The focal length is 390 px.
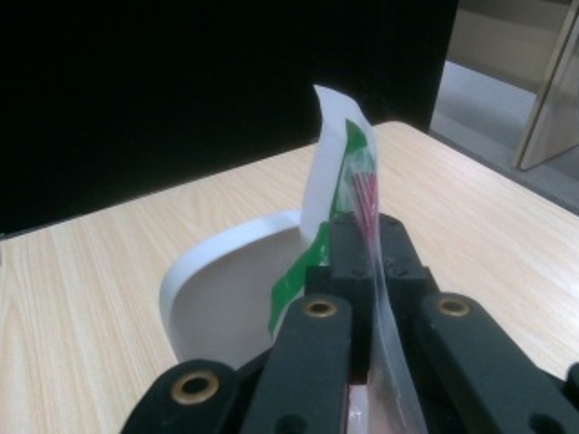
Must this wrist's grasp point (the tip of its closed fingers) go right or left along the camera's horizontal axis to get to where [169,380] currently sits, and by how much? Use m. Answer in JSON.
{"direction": "left", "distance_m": 0.036}

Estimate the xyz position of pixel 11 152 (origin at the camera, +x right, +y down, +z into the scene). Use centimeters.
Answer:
(-39.8, -9.3, 60.2)

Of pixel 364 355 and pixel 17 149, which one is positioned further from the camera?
pixel 17 149

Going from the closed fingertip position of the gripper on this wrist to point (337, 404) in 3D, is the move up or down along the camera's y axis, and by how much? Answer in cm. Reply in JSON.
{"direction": "down", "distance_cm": 1.7}

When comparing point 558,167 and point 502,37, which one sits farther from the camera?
point 558,167

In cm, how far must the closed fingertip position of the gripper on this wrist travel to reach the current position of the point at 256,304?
6.5

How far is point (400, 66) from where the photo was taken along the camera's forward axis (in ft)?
3.715

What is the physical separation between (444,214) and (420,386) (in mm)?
389

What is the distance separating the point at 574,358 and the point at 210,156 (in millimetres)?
652

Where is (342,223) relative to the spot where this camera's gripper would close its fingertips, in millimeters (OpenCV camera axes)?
(-4, -5, -4)

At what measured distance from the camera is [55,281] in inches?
14.67

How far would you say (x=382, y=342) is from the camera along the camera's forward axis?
0.073m

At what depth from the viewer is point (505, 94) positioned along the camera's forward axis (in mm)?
1897

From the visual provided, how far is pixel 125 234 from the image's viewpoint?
1.377ft

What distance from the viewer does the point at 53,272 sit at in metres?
0.382

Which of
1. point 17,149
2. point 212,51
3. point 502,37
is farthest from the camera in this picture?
point 502,37

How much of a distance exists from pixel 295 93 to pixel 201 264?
729mm

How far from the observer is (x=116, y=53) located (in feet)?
1.967

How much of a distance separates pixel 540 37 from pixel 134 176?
1.502 meters

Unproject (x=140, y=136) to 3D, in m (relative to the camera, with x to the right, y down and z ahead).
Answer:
(-0.247, -0.135, 0.682)

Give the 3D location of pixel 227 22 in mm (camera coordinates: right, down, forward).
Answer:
(-102, -324, 665)

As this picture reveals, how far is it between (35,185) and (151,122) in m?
0.198

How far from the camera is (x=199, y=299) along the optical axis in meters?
0.142

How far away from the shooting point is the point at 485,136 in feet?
6.340

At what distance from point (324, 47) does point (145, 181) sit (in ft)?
1.441

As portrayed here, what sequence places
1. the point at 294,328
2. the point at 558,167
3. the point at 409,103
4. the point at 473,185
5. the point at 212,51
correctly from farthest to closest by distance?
the point at 558,167, the point at 409,103, the point at 212,51, the point at 473,185, the point at 294,328

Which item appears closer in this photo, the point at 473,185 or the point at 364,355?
the point at 364,355
